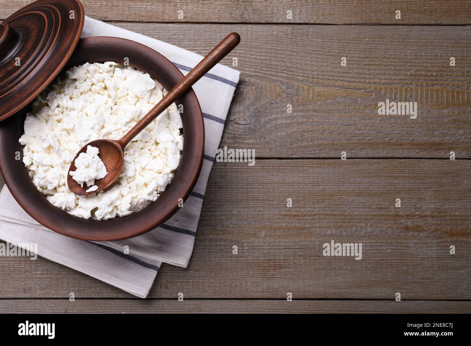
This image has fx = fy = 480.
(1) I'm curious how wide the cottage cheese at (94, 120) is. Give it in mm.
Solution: Measured across, the cottage cheese at (94, 120) comes to 148 millimetres.
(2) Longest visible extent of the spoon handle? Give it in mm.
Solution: The estimated length of the spoon handle is 144 millimetres.
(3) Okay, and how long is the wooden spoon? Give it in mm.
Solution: In the real world, the longest dimension of the wooden spoon is about 205 millimetres.
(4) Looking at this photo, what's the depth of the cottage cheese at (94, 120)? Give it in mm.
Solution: The distance between the lens and the cottage cheese at (94, 120) is 436 millimetres.
